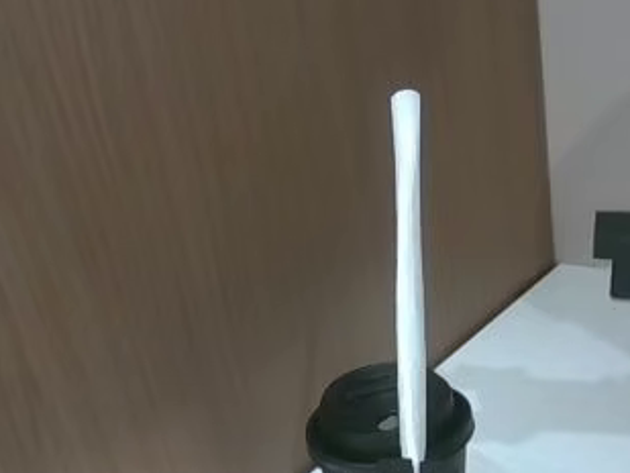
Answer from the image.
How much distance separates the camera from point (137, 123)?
Looks like 439 millimetres.
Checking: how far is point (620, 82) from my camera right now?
Roughly 745 millimetres from the viewpoint.
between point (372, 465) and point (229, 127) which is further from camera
It's point (229, 127).
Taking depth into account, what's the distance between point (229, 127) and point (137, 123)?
Estimated: 65 millimetres.
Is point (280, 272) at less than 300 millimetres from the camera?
no
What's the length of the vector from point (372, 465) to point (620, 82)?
Best guess: 512 millimetres.
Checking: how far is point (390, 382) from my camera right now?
That's 441 millimetres.
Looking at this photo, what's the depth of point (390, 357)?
Approximately 635 millimetres.
